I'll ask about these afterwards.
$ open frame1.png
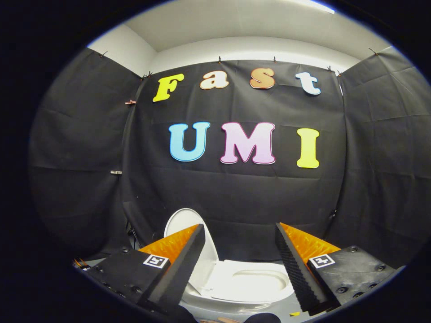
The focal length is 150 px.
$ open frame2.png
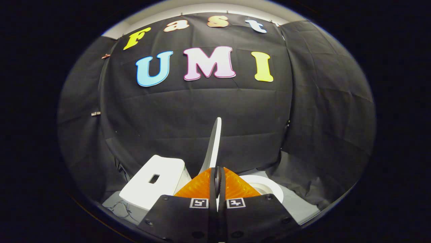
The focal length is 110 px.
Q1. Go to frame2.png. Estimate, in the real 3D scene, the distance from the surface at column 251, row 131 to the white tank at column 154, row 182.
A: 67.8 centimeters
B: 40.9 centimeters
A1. A

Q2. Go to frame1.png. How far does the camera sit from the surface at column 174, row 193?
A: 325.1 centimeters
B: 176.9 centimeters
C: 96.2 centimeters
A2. C

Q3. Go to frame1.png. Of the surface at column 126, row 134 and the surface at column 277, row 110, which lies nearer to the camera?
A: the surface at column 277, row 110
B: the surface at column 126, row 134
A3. A

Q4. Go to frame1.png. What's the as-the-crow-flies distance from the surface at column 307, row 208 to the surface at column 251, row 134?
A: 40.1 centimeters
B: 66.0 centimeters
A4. B

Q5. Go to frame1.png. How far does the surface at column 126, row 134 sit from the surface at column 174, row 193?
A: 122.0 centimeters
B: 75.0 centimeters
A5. B

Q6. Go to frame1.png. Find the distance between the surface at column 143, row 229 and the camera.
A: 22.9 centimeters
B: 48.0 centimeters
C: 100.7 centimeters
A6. C

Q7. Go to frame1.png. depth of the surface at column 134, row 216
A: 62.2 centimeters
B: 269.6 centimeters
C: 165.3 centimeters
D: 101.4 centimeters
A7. D

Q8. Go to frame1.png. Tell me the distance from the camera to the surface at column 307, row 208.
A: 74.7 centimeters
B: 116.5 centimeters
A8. A

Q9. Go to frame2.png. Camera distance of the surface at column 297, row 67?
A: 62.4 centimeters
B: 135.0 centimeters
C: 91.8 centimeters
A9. A

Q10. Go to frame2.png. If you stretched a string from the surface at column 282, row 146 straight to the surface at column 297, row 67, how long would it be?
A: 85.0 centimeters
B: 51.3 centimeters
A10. A

